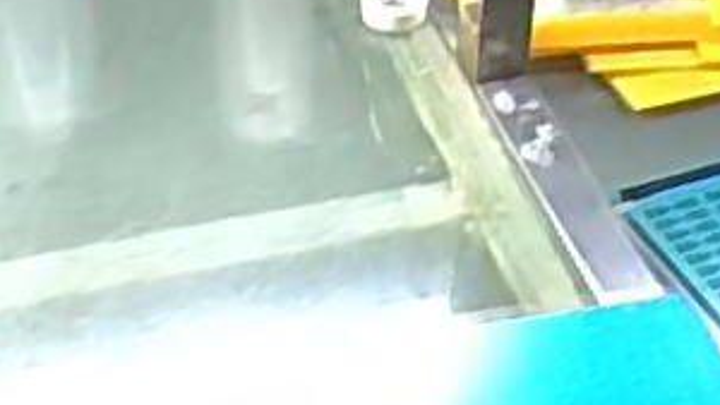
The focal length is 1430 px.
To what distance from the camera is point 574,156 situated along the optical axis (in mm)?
688

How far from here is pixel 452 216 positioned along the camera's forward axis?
0.66m

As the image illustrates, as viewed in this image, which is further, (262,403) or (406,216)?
(406,216)

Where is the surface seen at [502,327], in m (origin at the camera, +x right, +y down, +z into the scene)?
(0.060, 0.052, 0.607)

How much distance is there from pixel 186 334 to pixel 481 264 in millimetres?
134

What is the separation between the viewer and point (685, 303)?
613mm

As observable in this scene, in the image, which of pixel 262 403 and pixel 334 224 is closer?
pixel 262 403

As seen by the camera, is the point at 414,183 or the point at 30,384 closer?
the point at 30,384

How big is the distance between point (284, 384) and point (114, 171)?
5.83 inches

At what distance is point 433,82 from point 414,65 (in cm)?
1.6

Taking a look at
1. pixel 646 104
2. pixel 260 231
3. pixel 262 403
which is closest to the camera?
pixel 262 403

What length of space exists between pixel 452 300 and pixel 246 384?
0.320 ft

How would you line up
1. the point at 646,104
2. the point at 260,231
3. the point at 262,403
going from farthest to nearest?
the point at 646,104 → the point at 260,231 → the point at 262,403

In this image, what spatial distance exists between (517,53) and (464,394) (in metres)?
0.21

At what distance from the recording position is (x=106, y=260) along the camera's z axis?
62.6 centimetres

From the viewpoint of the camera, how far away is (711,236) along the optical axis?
2.127 feet

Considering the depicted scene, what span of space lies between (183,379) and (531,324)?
0.15 meters

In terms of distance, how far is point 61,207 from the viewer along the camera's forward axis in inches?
25.60

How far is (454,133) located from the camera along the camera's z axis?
27.54 inches

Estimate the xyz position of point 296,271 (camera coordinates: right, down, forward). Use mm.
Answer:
(-28, 30, 624)

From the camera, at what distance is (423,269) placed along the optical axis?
62.8 centimetres

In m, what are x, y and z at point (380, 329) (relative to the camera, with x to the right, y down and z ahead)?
(0.008, 0.053, 0.604)

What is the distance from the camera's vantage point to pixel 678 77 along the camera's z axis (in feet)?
2.38
